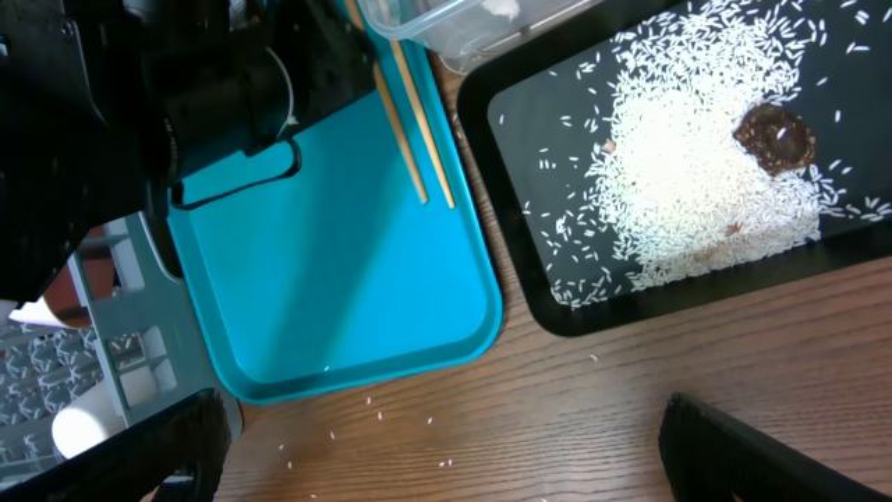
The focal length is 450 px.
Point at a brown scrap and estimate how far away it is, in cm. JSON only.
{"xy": [777, 135], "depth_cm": 25.4}
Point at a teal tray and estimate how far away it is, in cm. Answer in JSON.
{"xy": [349, 279], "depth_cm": 39.2}
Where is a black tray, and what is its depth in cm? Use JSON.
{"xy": [559, 314], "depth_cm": 32.7}
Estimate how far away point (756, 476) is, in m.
0.067
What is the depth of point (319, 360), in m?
0.415
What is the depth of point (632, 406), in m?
0.322
